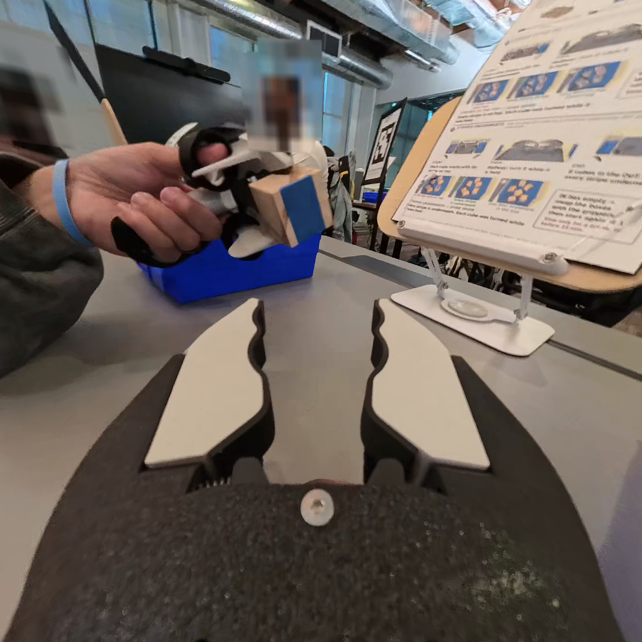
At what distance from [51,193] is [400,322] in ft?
0.917

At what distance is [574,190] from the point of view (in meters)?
0.292

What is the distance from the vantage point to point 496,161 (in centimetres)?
35.3

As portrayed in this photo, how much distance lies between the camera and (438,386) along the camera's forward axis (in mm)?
79

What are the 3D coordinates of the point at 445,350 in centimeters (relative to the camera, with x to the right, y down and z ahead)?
(4.3, 1.0, 9.4)

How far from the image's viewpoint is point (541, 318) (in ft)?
1.567

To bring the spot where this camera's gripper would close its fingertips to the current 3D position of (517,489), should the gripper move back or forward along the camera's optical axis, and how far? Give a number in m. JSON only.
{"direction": "back", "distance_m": 0.088}

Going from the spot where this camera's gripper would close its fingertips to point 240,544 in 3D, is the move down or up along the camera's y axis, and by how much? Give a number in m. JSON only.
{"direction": "down", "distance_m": 0.047}

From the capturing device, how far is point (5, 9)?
9.712ft

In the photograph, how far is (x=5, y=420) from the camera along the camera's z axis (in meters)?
0.203

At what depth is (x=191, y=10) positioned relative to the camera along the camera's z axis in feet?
11.618

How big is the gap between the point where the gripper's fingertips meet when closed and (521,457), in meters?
0.103

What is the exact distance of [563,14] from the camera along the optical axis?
1.194ft

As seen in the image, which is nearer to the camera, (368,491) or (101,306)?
(368,491)

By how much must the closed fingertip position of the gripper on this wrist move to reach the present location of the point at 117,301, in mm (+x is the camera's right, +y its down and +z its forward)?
(-295, -19, 247)

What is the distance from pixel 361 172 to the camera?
2.570 metres

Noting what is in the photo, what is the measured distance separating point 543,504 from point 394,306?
78 millimetres

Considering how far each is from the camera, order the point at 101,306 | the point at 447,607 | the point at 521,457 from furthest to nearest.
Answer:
the point at 101,306
the point at 521,457
the point at 447,607

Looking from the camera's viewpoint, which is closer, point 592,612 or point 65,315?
point 592,612

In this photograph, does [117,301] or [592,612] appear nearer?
[592,612]

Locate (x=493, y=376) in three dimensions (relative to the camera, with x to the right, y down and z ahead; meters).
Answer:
(0.200, 0.064, 0.313)

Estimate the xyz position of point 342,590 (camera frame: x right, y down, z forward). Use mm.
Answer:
(3, 40, 40)

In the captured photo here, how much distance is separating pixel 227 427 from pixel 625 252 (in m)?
0.372

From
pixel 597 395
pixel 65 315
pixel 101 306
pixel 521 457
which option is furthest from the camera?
pixel 101 306

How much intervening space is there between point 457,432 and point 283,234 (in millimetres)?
165

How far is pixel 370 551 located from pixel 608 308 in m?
1.915

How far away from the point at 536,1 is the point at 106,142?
188.71 inches
